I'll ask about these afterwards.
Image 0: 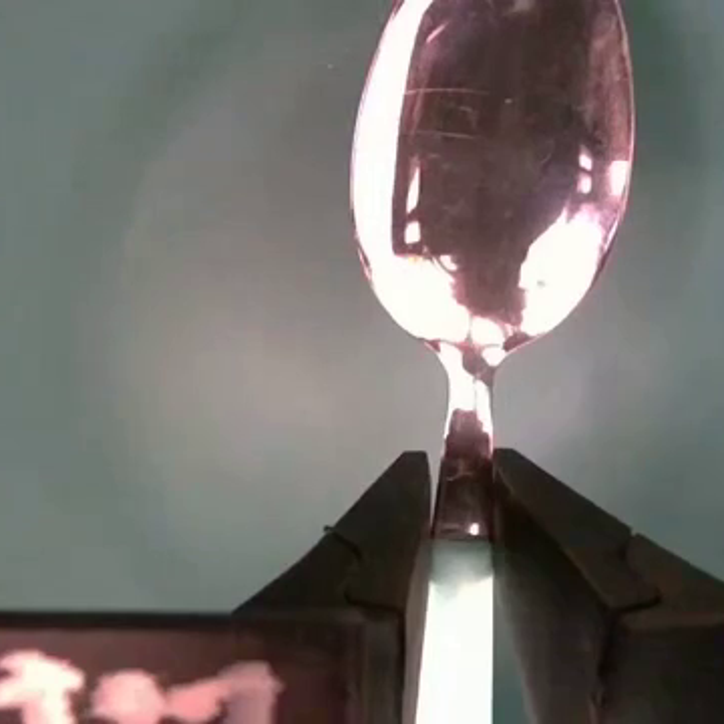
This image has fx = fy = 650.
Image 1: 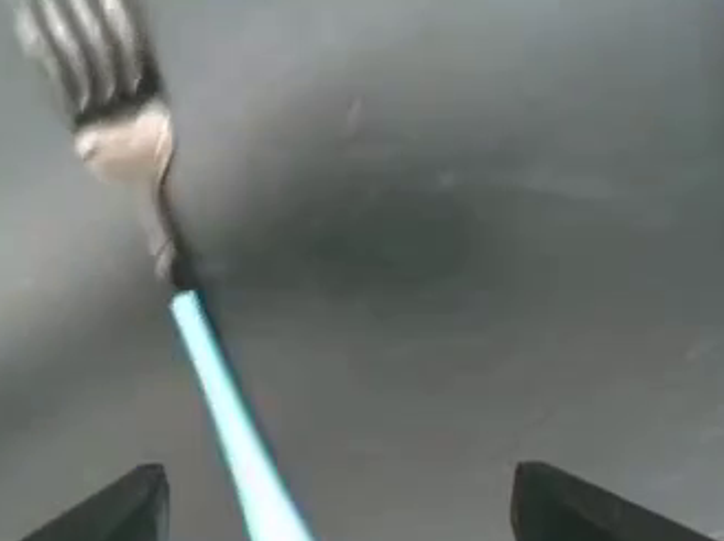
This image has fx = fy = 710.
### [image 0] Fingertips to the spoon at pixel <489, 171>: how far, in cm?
The separation between the fingertips and the spoon at pixel <489, 171> measures 4.9 cm.

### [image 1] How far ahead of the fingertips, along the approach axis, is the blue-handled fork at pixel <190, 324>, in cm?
The approach depth from the fingertips to the blue-handled fork at pixel <190, 324> is about 9.5 cm.

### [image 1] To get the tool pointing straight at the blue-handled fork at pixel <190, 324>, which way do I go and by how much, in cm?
The end effector points straight at the blue-handled fork at pixel <190, 324> after shifting 3.6 cm to the left and 0.1 cm up.

